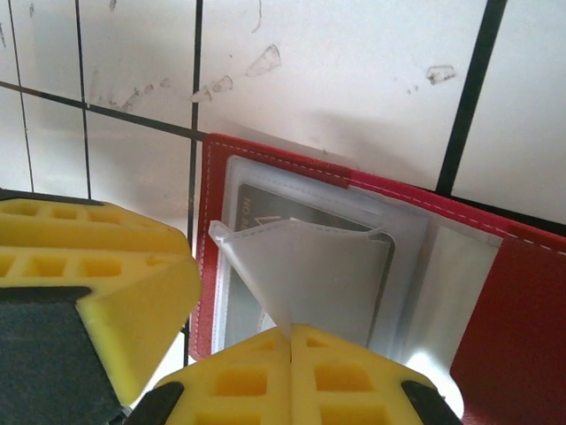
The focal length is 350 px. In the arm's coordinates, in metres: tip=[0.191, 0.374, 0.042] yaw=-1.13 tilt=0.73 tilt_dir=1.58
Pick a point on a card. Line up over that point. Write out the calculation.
Card: pixel (293, 208)
Where the gripper would land: (325, 321)
Error right in the picture ≈ -0.016 m
Error up in the picture ≈ 0.033 m
Picture right, in the arm's axes = (cos(yaw), sin(yaw)) = (cos(-1.13), sin(-1.13)) = (0.427, -0.904)
Picture up, in the arm's axes = (-sin(yaw), cos(yaw)) = (0.904, 0.427)
Move = error right · picture right + error up · picture up = -0.016 · (0.427, -0.904) + 0.033 · (0.904, 0.427) = (0.023, 0.029) m
Goal = tip + move = (0.191, 0.374) + (0.023, 0.029) = (0.214, 0.403) m
Distance to move = √(0.023² + 0.029²) = 0.037 m
Lined up to begin with (within 0.02 m)? 0.037 ≥ 0.02, so no
